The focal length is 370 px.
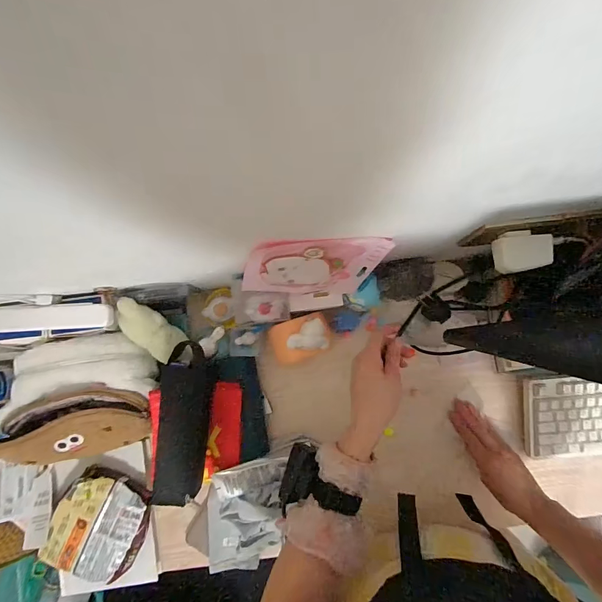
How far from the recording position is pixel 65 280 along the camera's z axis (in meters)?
0.550

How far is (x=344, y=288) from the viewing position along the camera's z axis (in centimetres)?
53.5

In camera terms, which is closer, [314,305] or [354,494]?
[354,494]

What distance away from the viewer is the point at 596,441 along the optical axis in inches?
22.17

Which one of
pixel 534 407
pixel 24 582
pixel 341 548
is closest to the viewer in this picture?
pixel 341 548

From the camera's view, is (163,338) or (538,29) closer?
(163,338)

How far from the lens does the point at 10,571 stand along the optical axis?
103.5cm

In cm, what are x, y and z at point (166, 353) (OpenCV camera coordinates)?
(-19.7, 7.7, 53.9)

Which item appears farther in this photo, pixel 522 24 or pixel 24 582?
pixel 24 582

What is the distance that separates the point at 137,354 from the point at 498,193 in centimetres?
76.6

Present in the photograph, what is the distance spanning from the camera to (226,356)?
0.565 metres

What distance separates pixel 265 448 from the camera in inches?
23.43

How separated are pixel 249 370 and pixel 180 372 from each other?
105 millimetres

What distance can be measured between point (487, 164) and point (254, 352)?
2.026 ft

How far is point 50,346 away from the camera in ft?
1.725

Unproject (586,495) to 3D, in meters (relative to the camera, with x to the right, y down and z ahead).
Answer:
(0.466, 0.317, 0.579)

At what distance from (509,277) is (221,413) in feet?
1.632

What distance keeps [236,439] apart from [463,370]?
0.398 m

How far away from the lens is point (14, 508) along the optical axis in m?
0.589

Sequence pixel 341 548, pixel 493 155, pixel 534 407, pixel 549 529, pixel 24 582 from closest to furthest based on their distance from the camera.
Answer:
pixel 341 548, pixel 549 529, pixel 534 407, pixel 493 155, pixel 24 582

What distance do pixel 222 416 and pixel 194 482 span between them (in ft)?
0.340

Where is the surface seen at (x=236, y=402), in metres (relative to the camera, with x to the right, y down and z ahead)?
(-0.102, 0.160, 0.578)

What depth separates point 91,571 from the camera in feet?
1.730
